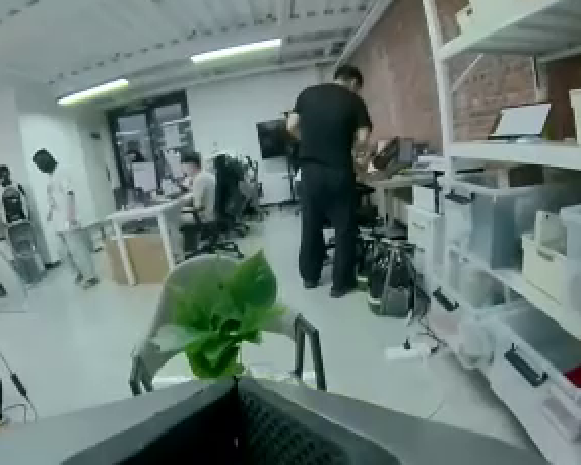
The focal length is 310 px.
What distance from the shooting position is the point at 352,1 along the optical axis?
3412 millimetres

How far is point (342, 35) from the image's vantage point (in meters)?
4.255

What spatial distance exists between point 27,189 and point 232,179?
116.43 inches

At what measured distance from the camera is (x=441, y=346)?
155.6cm

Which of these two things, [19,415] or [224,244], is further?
[224,244]

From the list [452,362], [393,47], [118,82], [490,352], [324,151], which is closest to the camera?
[490,352]

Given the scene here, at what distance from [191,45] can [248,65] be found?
100.3 cm

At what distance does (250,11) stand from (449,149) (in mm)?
3316

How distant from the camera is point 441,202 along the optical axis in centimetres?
183.4

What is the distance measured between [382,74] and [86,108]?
4557 mm

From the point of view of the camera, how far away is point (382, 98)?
12.006ft

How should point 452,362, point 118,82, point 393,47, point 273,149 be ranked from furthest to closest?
point 273,149 > point 118,82 > point 393,47 > point 452,362

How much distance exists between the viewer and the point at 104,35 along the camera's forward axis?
9.228 ft

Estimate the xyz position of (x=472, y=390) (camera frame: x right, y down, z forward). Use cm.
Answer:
(83.1, 69.9, 122.1)

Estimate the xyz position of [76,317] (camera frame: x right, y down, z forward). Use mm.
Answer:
(-1855, 767, 2241)

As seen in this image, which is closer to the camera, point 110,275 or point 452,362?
point 452,362

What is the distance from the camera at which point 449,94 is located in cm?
124.7

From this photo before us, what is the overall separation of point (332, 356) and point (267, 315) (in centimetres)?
139.1

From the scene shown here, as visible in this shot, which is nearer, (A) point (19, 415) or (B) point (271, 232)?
(A) point (19, 415)

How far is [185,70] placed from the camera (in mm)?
4109

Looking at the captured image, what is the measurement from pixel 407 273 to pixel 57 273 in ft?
13.635

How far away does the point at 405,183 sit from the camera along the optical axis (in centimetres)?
249.6

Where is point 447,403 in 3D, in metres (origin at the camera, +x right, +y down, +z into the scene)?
(0.697, 0.727, 1.187)
